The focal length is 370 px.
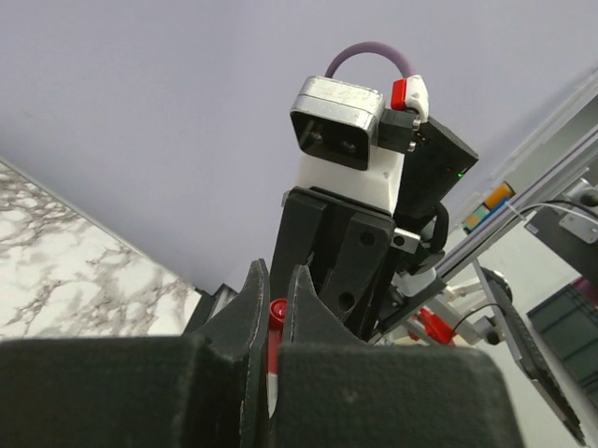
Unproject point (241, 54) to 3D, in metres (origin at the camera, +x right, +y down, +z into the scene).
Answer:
(-0.101, -0.293, 0.613)

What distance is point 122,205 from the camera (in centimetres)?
72.6

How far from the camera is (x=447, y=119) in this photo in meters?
0.668

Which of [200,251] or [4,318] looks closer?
[4,318]

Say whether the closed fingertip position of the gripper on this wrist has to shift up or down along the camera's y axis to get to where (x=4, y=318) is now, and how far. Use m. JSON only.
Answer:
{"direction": "down", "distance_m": 0.098}

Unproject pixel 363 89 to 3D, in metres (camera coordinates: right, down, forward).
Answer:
(0.029, -0.064, 0.168)

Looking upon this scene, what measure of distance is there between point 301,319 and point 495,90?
2.328 feet

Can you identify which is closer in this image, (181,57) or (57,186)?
(181,57)

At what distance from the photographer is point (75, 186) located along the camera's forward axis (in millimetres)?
711

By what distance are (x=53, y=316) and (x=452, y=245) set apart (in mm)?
734

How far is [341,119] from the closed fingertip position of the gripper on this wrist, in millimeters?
74

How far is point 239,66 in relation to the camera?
0.621m

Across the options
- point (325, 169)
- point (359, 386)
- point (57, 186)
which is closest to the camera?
point (359, 386)

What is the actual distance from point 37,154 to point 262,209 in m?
0.438

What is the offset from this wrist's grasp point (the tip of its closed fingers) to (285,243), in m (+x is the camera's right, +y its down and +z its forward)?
(-0.002, -0.011, 0.044)

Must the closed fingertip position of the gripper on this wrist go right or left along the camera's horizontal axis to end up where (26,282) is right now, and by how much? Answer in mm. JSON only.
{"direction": "left", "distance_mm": 388}

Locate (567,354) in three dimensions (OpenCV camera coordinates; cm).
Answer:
(154.4, 73.0, 210.0)

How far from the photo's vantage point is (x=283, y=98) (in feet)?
2.114

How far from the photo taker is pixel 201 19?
589 millimetres

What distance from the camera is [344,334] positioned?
0.079 meters

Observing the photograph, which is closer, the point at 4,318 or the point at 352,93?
the point at 352,93

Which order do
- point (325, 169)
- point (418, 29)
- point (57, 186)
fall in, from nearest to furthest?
point (325, 169)
point (418, 29)
point (57, 186)

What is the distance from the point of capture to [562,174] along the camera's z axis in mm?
592

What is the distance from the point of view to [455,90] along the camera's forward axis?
0.645m

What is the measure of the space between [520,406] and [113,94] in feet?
8.429

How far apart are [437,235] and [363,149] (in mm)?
170

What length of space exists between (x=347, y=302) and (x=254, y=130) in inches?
21.22
